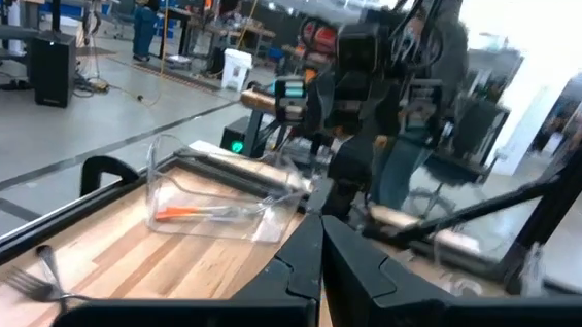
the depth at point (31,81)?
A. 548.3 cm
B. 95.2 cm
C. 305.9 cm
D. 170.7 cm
C. 305.9 cm
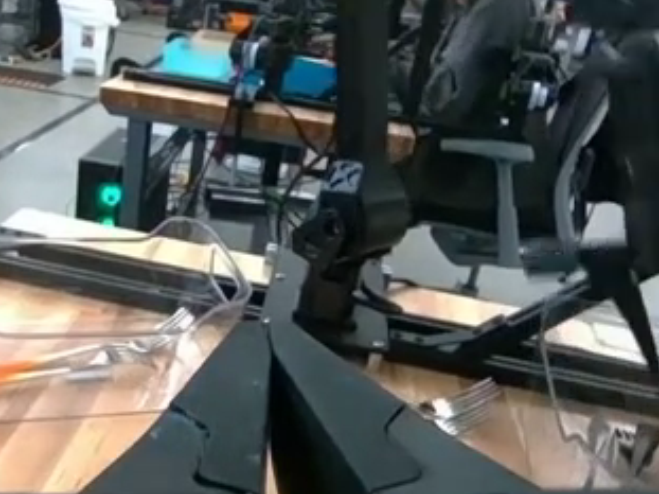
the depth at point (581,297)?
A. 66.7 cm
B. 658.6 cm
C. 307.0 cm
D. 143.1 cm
A. 66.7 cm
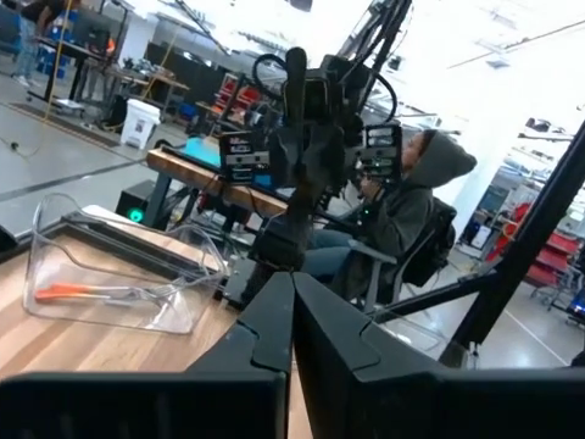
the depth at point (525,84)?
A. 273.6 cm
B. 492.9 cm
B. 492.9 cm
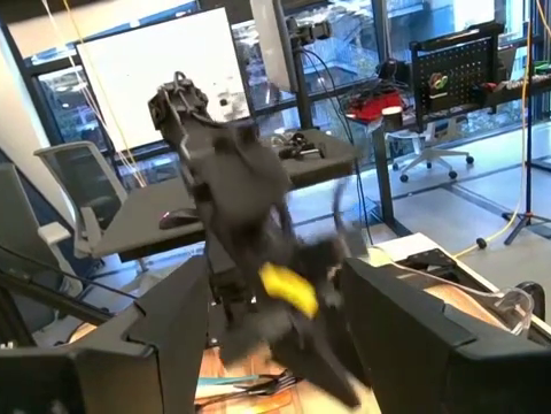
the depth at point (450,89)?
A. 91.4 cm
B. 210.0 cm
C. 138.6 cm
B. 210.0 cm
